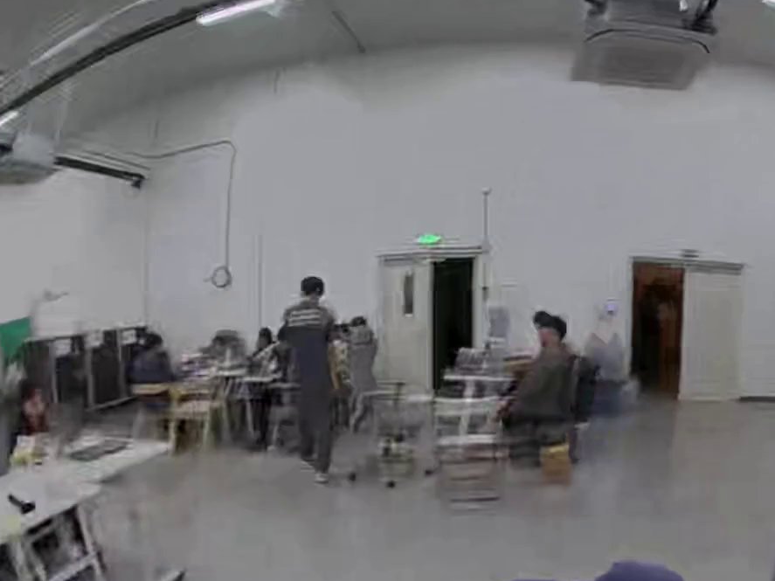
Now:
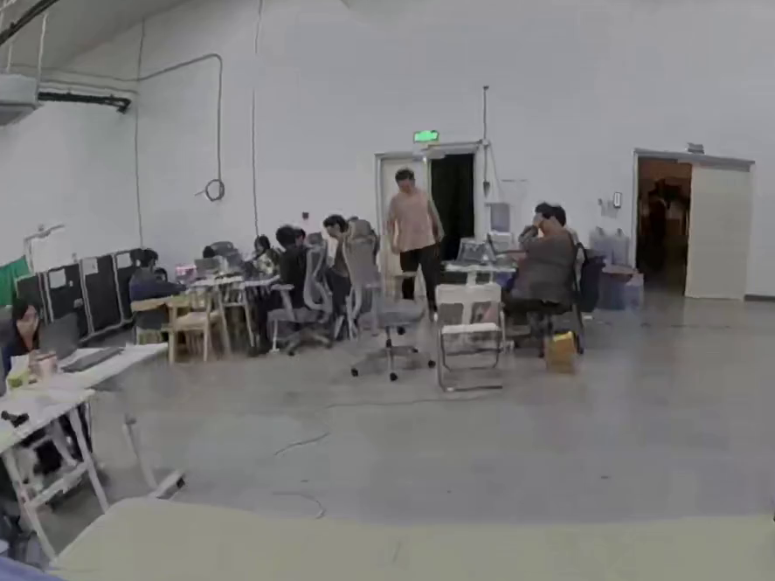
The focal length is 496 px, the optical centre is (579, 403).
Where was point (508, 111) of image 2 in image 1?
[508, 216]
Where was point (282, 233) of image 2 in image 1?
[285, 331]
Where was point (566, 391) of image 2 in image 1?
[561, 503]
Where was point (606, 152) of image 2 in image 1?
[602, 258]
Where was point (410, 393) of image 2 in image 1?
[407, 501]
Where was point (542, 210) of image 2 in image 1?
[540, 318]
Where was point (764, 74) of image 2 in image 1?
[752, 177]
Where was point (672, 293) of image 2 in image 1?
[665, 397]
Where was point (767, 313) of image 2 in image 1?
[760, 414]
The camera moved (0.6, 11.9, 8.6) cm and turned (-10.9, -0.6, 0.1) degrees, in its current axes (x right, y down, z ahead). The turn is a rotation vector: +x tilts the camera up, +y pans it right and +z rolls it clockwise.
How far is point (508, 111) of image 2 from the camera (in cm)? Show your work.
In image 1: (508, 216)
Lens distortion: too large to triangulate
Depth ≈ 576.4 cm
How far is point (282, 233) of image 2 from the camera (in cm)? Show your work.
In image 1: (285, 331)
Lens distortion: too large to triangulate
Depth ≈ 398.6 cm
